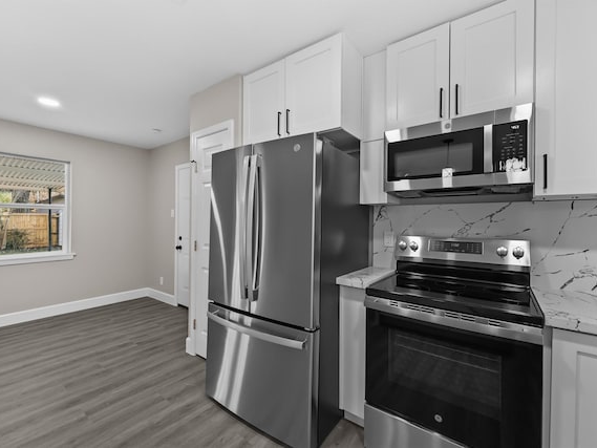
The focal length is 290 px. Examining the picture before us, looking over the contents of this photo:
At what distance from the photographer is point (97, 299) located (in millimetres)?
4531

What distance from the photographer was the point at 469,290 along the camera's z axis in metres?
1.60

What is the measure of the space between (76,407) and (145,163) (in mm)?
3974

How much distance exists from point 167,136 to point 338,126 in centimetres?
349

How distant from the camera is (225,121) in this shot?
102 inches

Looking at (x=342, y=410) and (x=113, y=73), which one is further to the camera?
(x=113, y=73)

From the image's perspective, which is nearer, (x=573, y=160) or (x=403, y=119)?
(x=573, y=160)

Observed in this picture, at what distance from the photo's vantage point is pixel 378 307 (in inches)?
63.3

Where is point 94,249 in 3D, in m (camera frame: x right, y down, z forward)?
(-3.10, 0.38, 4.56)

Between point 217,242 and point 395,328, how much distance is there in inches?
51.8

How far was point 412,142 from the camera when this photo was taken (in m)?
1.76

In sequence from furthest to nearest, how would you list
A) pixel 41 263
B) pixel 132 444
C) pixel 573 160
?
pixel 41 263, pixel 132 444, pixel 573 160

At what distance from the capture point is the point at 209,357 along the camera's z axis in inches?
87.0

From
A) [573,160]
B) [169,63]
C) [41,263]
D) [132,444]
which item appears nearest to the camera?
[573,160]

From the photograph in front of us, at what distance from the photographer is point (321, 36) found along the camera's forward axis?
1950 mm

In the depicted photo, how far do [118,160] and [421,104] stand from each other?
474 centimetres

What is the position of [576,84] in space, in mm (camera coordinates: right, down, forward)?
(1330, -667, 1368)

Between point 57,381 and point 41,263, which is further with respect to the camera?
point 41,263

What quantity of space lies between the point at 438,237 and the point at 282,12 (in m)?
1.72

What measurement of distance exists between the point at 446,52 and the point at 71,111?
3.88 meters

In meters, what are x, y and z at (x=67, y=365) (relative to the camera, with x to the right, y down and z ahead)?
(-2.11, 1.30, 2.74)

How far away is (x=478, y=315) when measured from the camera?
1.32 meters

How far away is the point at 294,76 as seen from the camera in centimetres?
208
